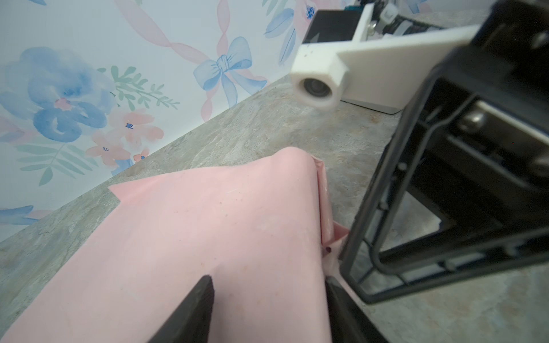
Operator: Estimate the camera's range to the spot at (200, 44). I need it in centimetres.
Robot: I'd estimate 40.9 centimetres.
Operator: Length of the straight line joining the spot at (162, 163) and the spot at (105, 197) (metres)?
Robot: I get 0.116 metres.
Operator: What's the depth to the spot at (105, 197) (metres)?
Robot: I'd say 0.361 metres.
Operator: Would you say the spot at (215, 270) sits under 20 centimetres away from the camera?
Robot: yep
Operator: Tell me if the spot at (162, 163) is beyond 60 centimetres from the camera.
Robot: nope
